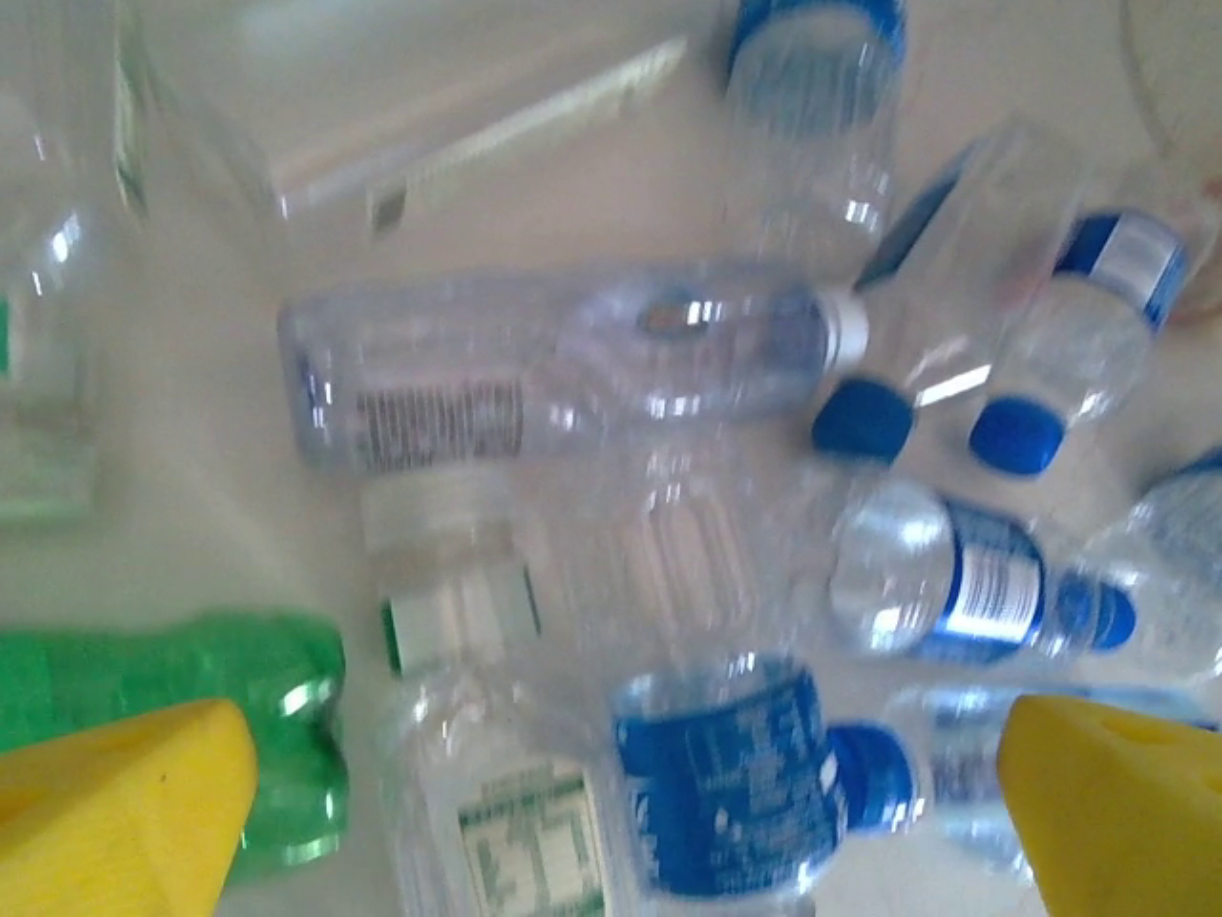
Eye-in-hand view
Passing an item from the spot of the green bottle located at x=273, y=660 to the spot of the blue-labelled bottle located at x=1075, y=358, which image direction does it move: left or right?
right
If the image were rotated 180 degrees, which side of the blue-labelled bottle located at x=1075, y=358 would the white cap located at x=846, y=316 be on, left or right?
right
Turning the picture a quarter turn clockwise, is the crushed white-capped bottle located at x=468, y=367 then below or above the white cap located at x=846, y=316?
above
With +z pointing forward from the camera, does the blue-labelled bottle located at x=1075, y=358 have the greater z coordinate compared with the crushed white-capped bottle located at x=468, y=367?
yes
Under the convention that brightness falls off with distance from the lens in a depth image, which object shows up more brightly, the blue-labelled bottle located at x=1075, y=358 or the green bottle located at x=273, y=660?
the green bottle
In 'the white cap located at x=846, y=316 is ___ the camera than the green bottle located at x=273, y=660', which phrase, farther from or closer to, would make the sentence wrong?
closer to
